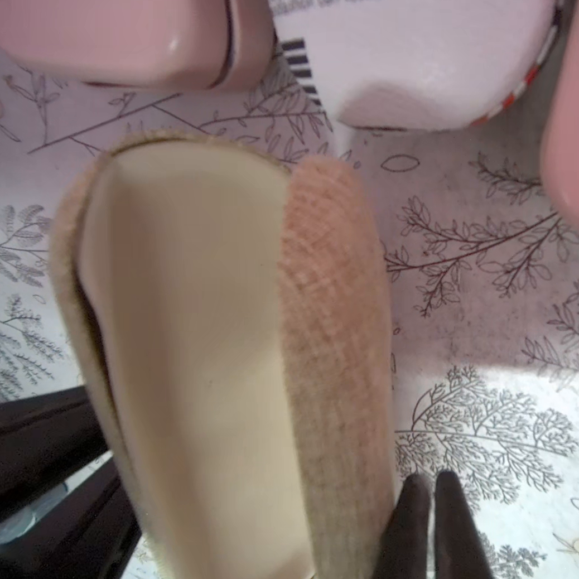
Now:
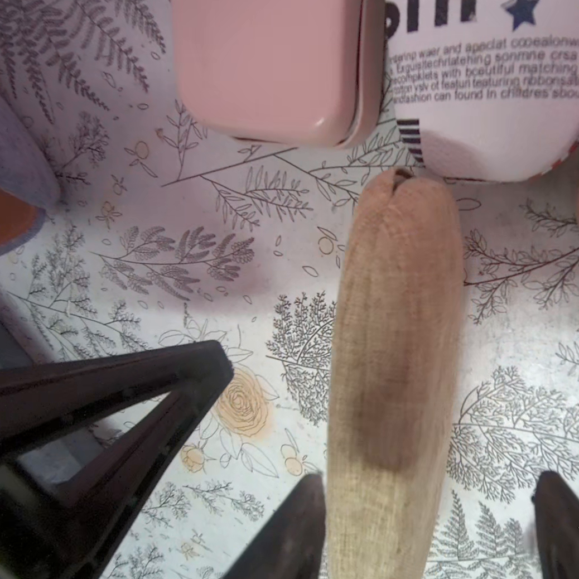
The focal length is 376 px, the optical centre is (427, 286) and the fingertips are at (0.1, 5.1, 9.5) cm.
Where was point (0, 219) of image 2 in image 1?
out of view
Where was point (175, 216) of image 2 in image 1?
[53, 191]
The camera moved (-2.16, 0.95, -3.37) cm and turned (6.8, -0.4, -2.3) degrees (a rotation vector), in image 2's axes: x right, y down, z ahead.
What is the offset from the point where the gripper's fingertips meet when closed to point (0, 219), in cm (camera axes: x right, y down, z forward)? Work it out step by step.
Same point in image 1: out of view, so can't triangulate
Estimated depth ≈ 18.8 cm
Right of the camera ≈ -21.5 cm
Down from the camera ≈ -3.1 cm
Offset = (right, down, depth) - fingertips = (-21.5, -3.1, 18.8) - (0.1, 5.1, 9.5) = (-21.6, -8.2, 9.3) cm
Between the fingers? no
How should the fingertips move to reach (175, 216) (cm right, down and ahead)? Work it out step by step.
Same point in image 1: (53, 191)
Lens distortion: small
With the camera's turn undone = (53, 191) rotated by (-6.8, 0.4, 2.3) degrees = (70, 223)
Disparity in x = 70 - 175 = -105 px
Pixels from centre = 70 - 427 = -357 px
Depth = (focal length · move right - pixels from centre · move ahead) / disparity = (376 · (-2.16) - (-357) · (-3.37)) / (-105) = (-812.16 - 1203.09) / (-105) = -2015.25 / (-105) = 19.2 cm
Right of the camera ≈ -12.9 cm
Down from the camera ≈ -3.3 cm
Offset = (right, down, depth) - fingertips = (-12.9, -3.3, 19.2) - (0.1, 5.1, 9.5) = (-13.0, -8.4, 9.7) cm
Between the fingers? no
